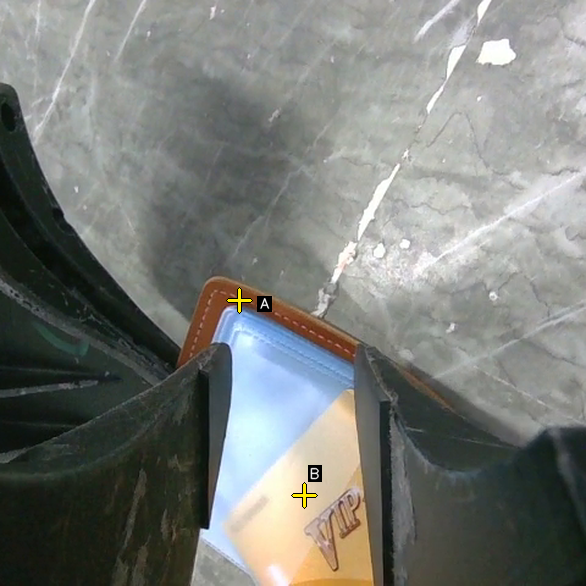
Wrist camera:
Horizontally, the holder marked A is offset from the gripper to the left.
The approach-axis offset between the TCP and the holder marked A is 19 mm.
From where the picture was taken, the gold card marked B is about 166 mm away.
